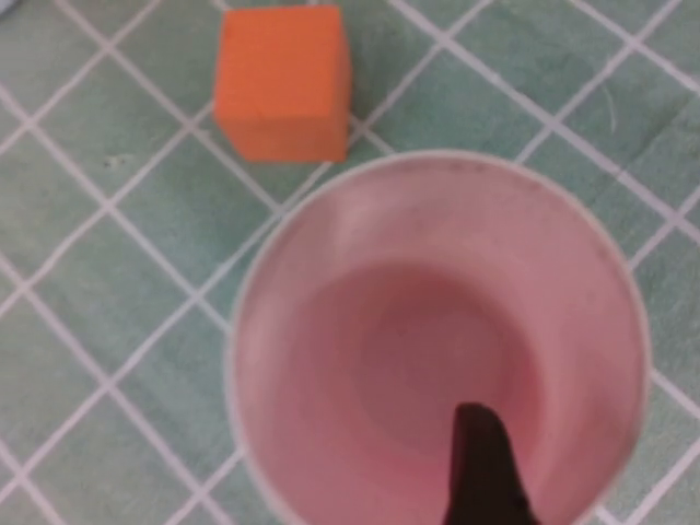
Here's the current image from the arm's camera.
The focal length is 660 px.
Q1. The spot at (25, 208) or the pink cup located at (436, 340), farther from camera?
A1. the spot at (25, 208)

Q2. The spot at (93, 130) or the spot at (490, 462), farther from camera?
A2. the spot at (93, 130)

Q3. The spot at (240, 468) or the spot at (162, 119), farther from camera?
A3. the spot at (162, 119)

Q4. How far away does the spot at (171, 258) sit from the point where this was shot?
A4. 0.236 metres

Q5. Checking: how far is the spot at (50, 66) from the spot at (171, 258)?
A5. 0.095 metres

Q6. Estimate the camera's range to the spot at (50, 66).
A6. 0.260 metres

